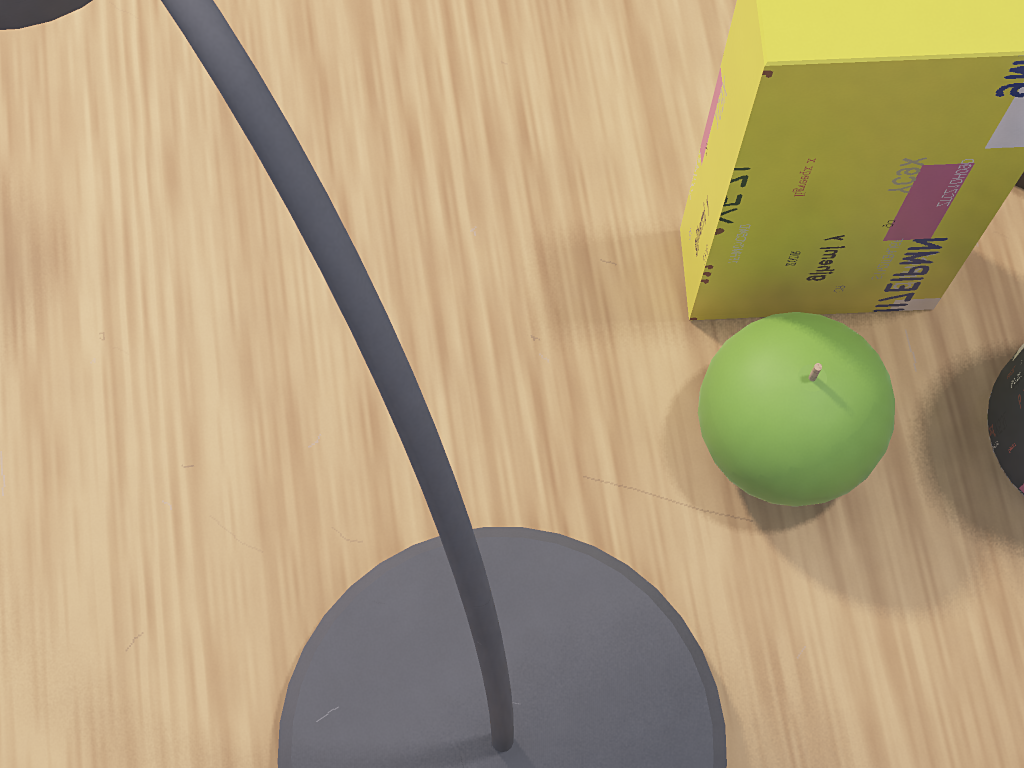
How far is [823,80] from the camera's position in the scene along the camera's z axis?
44.5 centimetres

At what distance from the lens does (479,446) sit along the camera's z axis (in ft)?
1.920

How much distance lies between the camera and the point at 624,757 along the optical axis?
0.530 metres

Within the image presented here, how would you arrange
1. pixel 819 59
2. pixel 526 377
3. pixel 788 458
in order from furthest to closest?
pixel 526 377 > pixel 788 458 > pixel 819 59

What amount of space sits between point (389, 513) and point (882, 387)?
17.6 centimetres

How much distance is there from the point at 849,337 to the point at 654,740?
148mm

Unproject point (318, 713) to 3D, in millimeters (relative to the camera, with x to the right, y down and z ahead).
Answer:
(-64, 108, 534)

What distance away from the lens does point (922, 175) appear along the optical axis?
1.646 ft

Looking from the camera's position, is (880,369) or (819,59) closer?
(819,59)

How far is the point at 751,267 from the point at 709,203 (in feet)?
0.106

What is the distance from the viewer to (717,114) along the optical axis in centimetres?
51.7

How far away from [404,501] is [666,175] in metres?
0.163

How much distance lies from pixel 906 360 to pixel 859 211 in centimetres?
9.5

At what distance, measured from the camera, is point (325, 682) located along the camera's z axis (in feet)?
1.762

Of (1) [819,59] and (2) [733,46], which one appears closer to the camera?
(1) [819,59]

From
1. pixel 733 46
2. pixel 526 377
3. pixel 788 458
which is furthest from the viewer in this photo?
pixel 526 377

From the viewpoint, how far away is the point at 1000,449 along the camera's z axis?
1.888 ft

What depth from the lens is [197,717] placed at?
21.67 inches

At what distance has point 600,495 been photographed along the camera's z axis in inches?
22.81

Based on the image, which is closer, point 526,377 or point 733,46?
point 733,46

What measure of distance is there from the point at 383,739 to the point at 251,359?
15.1 centimetres

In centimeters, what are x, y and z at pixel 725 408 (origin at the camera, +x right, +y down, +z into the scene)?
(7.1, 0.8, 53.9)

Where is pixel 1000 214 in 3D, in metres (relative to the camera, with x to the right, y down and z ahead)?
(0.186, -0.065, 0.620)
